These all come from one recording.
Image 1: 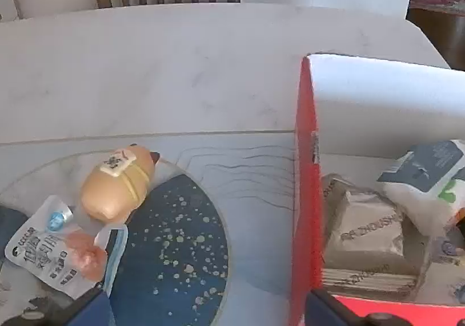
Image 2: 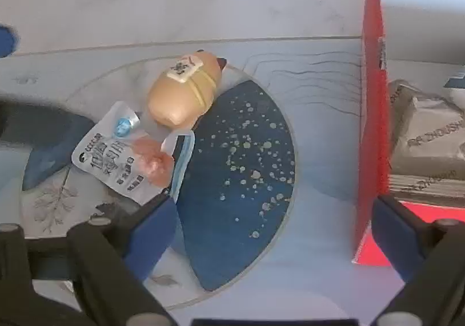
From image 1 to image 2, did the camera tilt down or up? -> down
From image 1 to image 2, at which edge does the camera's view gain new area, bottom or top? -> bottom
